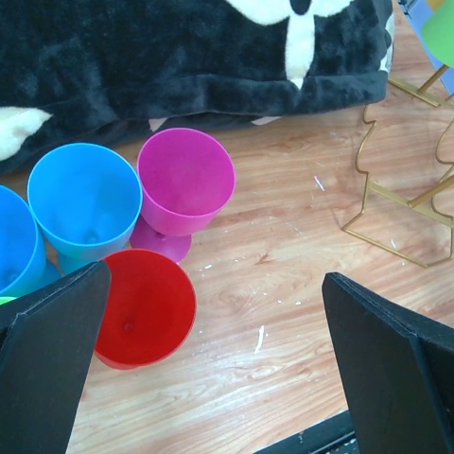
Q: To fix the centring error on the pillow at (14, 79), should the camera be rotated left or right?
a) left b) right
A: a)
Q: If the image were rotated a full 360 degrees, which side would the red cup at (150, 305) be on, left or right?
a) right b) left
A: b)
